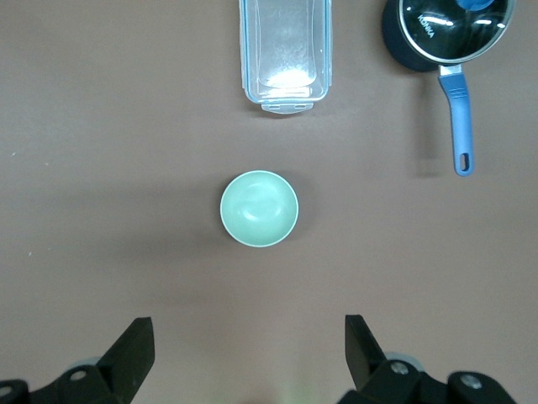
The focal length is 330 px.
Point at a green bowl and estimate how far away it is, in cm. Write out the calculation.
Position in the image: (258, 202)
Endpoints: (220, 209), (298, 209)
Apparent size = 298 - 220 = 78 px
Physical size: about 13.6 cm
Depth = focal length * physical size / apparent size = 330 * 13.6 / 78 = 57.5 cm
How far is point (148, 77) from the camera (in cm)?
55.9
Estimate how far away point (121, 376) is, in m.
0.118
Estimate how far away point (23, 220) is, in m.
0.598
